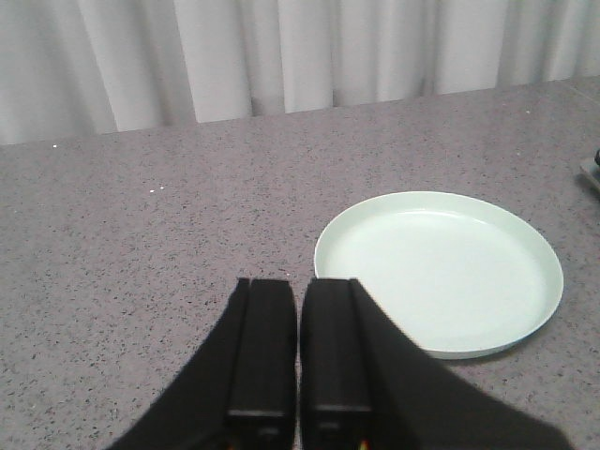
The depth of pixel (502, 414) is 0.065 m.
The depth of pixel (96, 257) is 0.434 m.
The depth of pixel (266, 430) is 0.072 m.
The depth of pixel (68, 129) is 0.703 m.
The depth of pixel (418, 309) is 0.343 m.
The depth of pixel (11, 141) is 0.680 m.
